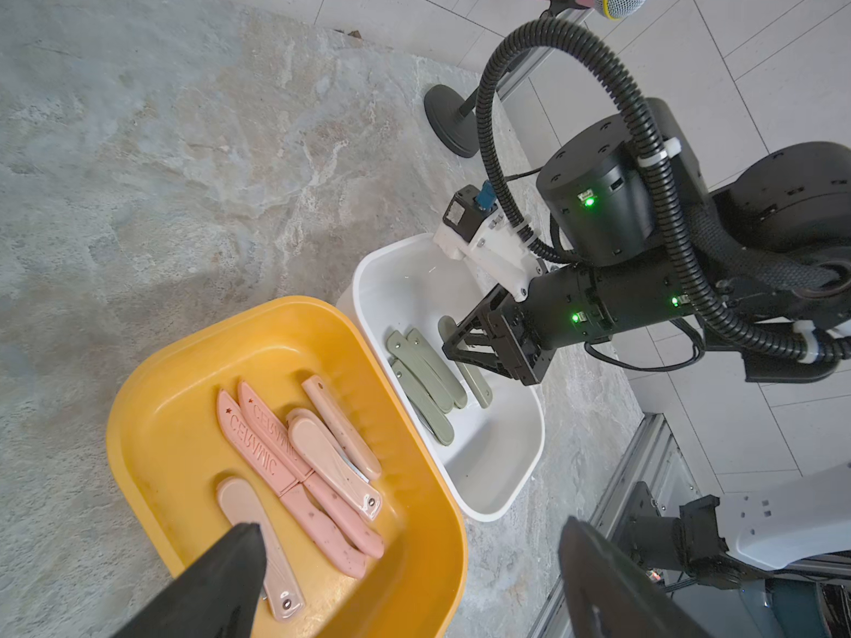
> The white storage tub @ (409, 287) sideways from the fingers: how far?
0.010 meters to the left.
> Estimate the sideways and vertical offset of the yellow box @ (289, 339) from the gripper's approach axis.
0.104 meters to the left and 0.058 meters down.
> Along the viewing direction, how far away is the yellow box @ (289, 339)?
0.297 meters.
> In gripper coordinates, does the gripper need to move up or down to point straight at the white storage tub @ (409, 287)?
Down.
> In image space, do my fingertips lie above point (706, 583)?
Yes.
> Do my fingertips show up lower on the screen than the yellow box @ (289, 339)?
Yes.
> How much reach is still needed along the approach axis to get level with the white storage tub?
0.322 meters.
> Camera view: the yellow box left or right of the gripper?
Left.
